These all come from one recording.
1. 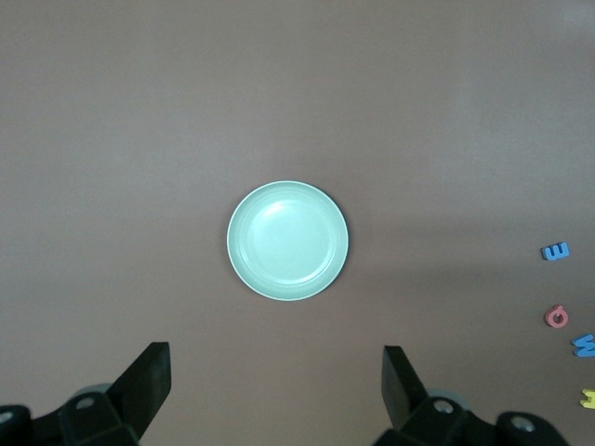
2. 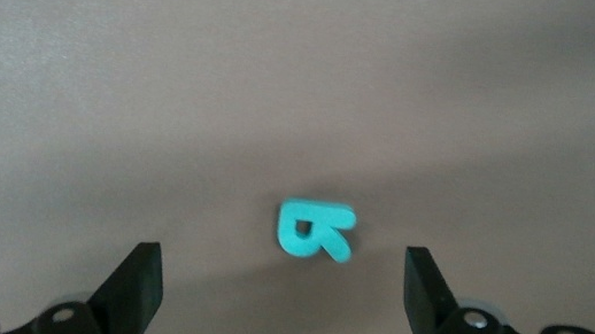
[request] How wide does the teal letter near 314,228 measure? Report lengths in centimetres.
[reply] 3.0
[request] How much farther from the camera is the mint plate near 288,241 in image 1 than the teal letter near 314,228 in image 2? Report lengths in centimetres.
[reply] 41.4
